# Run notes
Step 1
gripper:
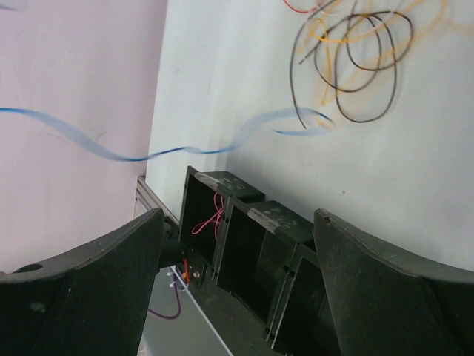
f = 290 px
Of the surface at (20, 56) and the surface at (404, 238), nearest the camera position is the surface at (404, 238).
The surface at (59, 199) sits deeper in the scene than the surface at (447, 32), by 505 mm.
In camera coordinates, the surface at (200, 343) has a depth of 621 mm.
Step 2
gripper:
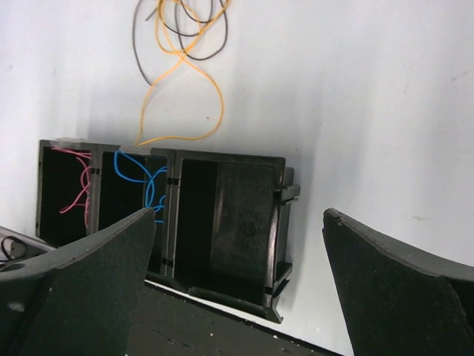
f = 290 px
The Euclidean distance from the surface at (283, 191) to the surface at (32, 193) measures 520 mm.
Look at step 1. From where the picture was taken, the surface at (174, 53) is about 651 mm away.
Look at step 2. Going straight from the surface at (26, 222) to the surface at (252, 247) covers 479 mm.
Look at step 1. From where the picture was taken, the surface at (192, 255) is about 614 mm away.
